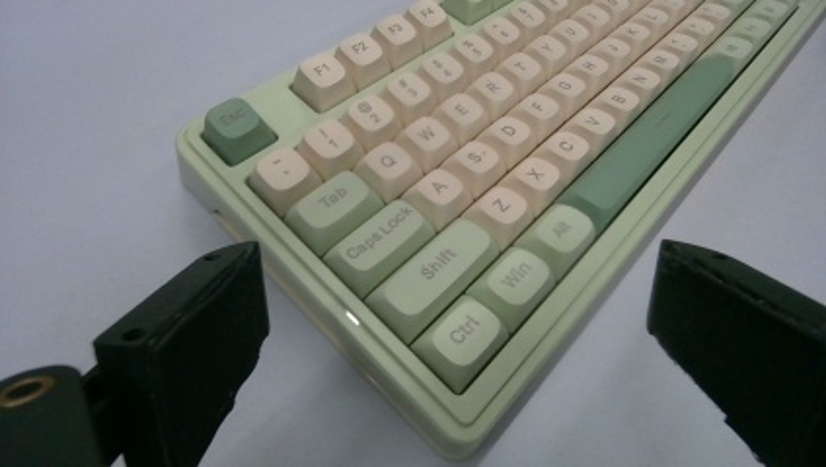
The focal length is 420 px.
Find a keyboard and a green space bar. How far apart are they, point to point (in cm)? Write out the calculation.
Keyboard: at (450, 170), depth ≈ 14.5 cm
Green space bar: at (606, 185), depth ≈ 14.5 cm
Gap in the image plane ≈ 5.4 cm
Depth gap = 14.5 - 14.5 = 0.0 cm
Straight-line distance = √(gap in the image plane² + depth gap²) = √(5.4² + 0.0²) = 5.4 cm
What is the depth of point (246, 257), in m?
0.084
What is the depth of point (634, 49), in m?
0.189
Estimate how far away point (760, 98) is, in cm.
21.7
